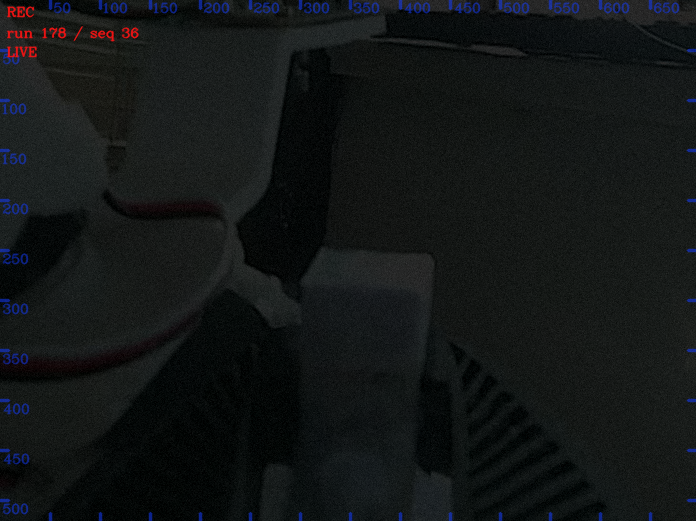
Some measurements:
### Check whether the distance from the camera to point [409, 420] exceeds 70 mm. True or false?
True

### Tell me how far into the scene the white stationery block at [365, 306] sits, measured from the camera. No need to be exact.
113 mm

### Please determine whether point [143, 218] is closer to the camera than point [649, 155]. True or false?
True

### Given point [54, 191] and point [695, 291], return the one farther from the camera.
Point [695, 291]

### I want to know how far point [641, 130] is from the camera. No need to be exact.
505 mm

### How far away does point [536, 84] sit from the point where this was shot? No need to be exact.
538 mm

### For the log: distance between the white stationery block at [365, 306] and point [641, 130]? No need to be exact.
437 mm

